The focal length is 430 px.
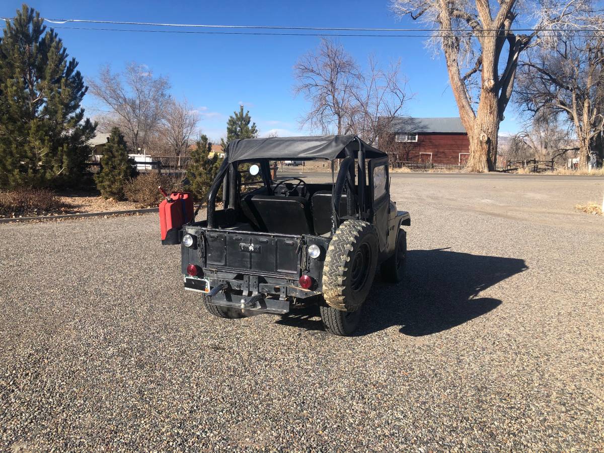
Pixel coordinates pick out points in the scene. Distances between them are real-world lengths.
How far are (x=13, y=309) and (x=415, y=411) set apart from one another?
4638 millimetres

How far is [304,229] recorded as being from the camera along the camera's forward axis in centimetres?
516

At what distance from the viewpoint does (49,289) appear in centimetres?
591

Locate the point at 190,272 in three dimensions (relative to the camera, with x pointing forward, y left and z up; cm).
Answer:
(439, 113, -46)

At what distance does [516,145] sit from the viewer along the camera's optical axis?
2104 inches

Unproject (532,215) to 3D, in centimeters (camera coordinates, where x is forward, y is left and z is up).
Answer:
(1414, -749, 37)

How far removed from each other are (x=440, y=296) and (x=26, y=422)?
471 centimetres

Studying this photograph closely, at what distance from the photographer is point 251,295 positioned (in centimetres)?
418

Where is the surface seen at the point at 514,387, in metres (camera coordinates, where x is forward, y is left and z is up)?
(3.49, -1.70, -1.29)

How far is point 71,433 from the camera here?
284cm

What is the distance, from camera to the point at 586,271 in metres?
7.10

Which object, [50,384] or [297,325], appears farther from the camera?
[297,325]

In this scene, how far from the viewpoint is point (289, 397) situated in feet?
10.9

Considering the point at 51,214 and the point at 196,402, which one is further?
the point at 51,214

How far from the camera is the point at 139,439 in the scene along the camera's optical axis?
2.79m

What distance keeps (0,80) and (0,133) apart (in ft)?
12.2

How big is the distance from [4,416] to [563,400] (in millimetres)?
4053

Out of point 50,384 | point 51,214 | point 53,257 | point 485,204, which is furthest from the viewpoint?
point 485,204

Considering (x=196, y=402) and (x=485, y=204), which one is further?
(x=485, y=204)

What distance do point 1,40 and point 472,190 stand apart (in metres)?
21.9

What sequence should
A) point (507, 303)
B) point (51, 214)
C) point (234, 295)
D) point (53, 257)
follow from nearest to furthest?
point (234, 295) < point (507, 303) < point (53, 257) < point (51, 214)

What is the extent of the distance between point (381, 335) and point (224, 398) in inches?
73.4

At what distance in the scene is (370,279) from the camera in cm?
423
